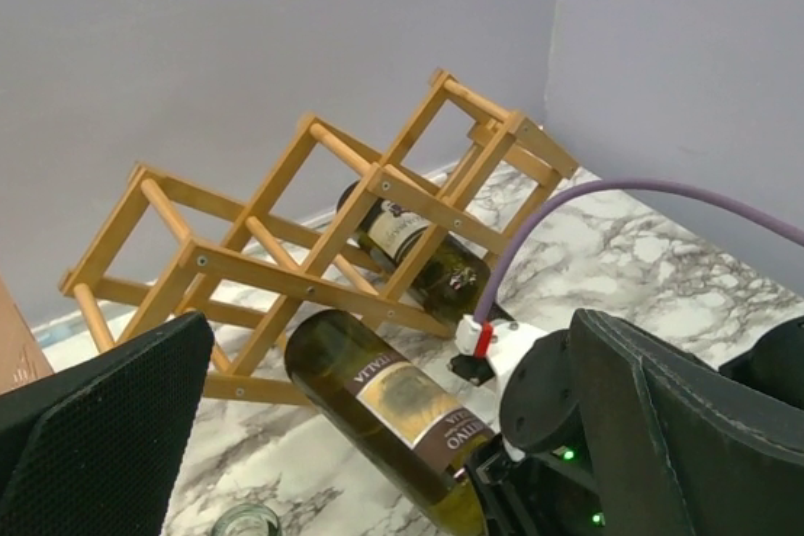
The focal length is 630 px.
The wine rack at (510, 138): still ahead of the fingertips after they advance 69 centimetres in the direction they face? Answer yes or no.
No
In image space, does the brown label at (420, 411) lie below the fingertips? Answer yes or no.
Yes
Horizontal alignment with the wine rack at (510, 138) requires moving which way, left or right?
Right
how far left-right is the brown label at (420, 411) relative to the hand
Right by 0.9 centimetres
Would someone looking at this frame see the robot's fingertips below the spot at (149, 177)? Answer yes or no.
Yes
